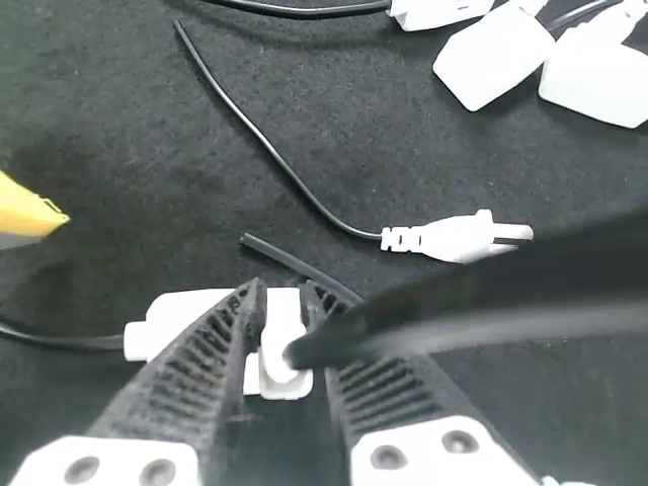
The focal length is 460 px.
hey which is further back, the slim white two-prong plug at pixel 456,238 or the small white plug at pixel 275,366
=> The slim white two-prong plug, it's more distant.
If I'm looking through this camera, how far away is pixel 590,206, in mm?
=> About 198 mm from the camera.
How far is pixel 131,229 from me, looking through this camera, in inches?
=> It's 6.5 in away.
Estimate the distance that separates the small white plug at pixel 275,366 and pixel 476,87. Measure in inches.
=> Somewhere around 5.8 in.
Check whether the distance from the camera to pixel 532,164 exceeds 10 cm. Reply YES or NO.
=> YES.
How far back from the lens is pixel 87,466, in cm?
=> About 7.3 cm from the camera.
